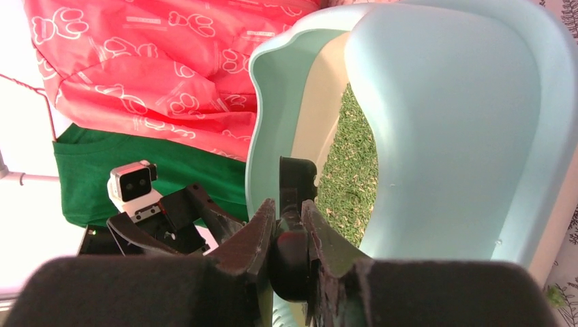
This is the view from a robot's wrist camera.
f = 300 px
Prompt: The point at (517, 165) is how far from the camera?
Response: ~5.6 inches.

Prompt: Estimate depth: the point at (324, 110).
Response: ~16.9 inches.

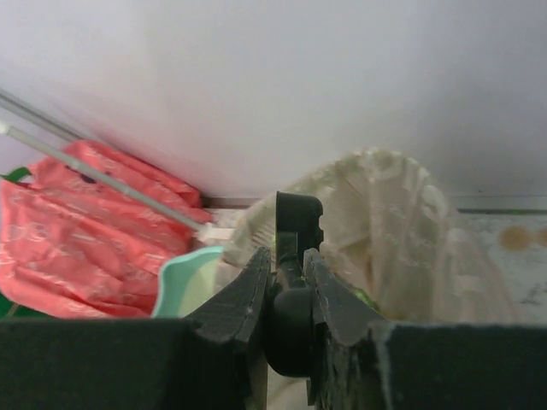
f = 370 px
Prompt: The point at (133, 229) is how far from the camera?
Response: ~34.1 inches.

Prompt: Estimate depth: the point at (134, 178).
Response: ~36.1 inches.

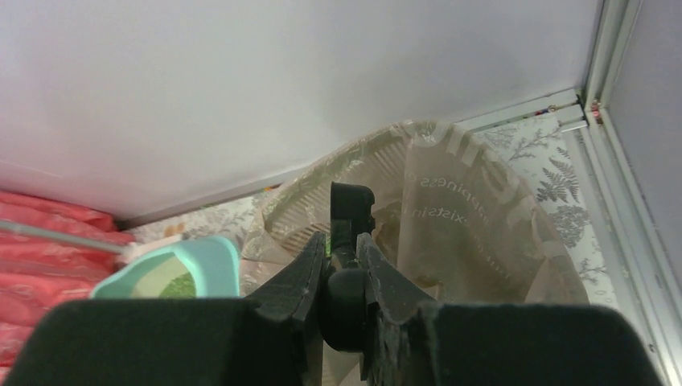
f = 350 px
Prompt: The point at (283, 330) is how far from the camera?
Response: ~1.7 inches.

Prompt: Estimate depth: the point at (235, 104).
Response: ~21.3 inches.

